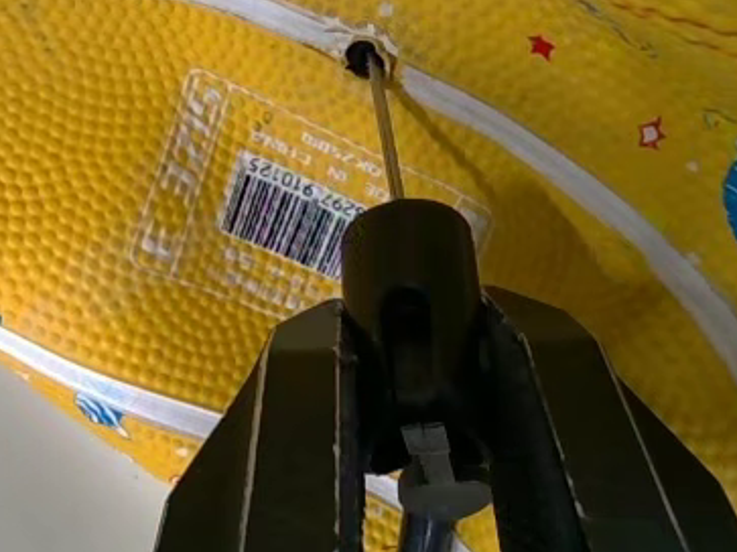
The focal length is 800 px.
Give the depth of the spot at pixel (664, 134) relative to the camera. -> 4.0 inches.
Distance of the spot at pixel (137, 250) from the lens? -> 4.7 inches.
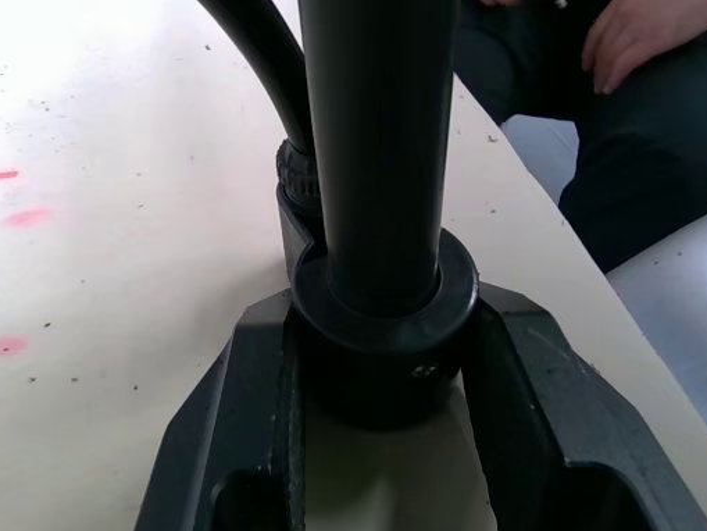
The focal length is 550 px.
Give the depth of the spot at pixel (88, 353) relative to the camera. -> 3.6 inches.
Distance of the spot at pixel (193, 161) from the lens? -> 5.0 inches.
